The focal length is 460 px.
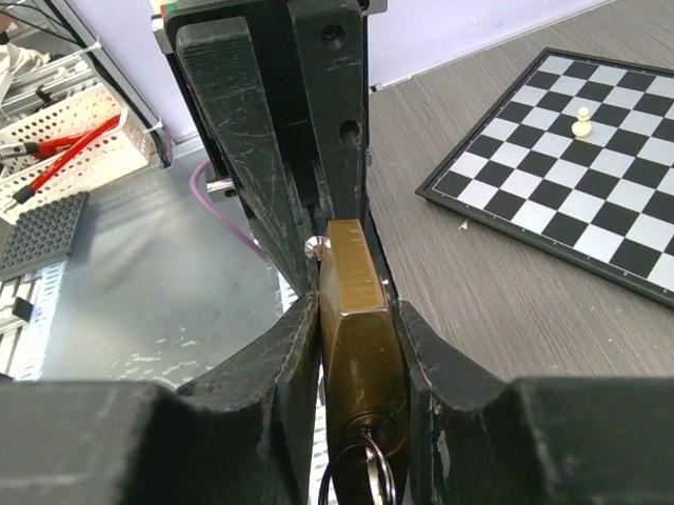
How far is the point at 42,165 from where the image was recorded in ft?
2.42

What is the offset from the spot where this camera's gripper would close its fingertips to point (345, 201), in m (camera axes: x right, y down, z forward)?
(-0.003, -0.036, 0.017)

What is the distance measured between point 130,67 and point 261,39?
66.8cm

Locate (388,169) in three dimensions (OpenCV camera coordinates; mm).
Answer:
(70, -113, 618)

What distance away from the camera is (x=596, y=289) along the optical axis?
1.407ft

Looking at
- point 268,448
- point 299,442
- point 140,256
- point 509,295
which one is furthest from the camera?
point 140,256

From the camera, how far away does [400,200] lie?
0.58 metres

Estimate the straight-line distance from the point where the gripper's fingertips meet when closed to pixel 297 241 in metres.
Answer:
0.03

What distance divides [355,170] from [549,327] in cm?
34.1

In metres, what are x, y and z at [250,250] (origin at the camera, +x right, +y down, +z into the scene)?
(-0.113, -0.002, 0.608)

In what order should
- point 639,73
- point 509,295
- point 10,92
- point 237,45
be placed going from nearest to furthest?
point 237,45 < point 509,295 < point 639,73 < point 10,92

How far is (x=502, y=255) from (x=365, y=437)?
16.78 inches

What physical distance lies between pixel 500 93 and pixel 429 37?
0.659ft

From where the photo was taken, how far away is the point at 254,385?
0.08 metres

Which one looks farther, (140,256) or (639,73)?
(140,256)

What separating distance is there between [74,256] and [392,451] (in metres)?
0.75

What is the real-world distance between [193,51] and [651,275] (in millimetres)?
432

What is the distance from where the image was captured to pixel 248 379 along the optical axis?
80 mm

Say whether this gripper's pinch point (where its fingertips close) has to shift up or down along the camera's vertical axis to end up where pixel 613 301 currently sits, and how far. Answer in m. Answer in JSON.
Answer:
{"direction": "down", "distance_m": 0.030}

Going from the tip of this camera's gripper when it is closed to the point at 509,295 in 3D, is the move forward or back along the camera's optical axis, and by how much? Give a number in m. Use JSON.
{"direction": "forward", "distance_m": 0.307}

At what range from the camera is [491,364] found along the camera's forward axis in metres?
0.42

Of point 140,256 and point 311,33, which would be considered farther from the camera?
point 140,256

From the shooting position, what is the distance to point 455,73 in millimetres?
695

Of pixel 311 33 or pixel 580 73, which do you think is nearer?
pixel 311 33

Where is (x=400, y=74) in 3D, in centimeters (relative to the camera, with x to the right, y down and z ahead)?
(11.4, -31.8, 80.3)

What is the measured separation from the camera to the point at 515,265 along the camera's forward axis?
1.551ft

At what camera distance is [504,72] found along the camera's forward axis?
0.66 meters
